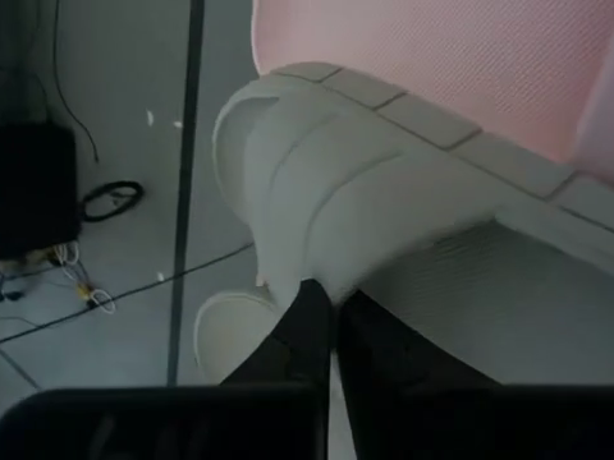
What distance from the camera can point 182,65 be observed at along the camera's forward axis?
156.9 cm

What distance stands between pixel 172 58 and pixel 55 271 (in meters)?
1.515

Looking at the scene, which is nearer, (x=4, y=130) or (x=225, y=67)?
(x=225, y=67)

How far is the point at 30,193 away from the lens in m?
1.905

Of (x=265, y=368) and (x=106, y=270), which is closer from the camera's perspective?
(x=265, y=368)

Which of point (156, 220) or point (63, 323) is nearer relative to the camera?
point (156, 220)

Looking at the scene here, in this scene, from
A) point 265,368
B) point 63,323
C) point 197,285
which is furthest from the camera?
point 63,323

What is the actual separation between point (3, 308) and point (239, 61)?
262.5 cm

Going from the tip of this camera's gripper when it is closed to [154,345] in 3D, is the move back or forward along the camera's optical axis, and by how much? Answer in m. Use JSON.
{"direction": "forward", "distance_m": 1.912}

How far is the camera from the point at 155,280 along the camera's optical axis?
75.25 inches

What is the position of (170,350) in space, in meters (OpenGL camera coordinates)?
(-0.653, -0.579, -1.952)

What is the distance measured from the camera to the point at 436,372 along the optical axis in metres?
0.062

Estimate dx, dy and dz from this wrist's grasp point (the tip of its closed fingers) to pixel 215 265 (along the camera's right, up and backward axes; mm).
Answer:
(-381, -123, -1570)

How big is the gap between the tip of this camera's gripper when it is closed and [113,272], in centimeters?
222.4

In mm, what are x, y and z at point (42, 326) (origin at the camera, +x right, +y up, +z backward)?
(-1700, -621, -2579)

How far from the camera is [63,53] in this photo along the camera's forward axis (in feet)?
6.382

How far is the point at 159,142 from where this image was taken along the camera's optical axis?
1.719 metres

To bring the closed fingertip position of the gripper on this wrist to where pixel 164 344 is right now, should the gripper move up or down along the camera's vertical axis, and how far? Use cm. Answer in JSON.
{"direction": "down", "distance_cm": 53.4}

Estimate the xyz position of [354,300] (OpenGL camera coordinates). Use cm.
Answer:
(1.1, -1.6, -9.3)

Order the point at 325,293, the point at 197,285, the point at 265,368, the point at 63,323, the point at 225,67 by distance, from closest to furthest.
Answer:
1. the point at 265,368
2. the point at 325,293
3. the point at 225,67
4. the point at 197,285
5. the point at 63,323

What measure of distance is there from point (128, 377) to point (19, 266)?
3.279 feet

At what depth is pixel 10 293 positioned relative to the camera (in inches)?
105.86

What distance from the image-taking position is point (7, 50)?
2.182 meters

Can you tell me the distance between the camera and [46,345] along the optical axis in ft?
8.652

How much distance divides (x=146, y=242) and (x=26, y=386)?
6.179 ft

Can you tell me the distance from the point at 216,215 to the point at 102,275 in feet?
3.057

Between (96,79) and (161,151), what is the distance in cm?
52.2
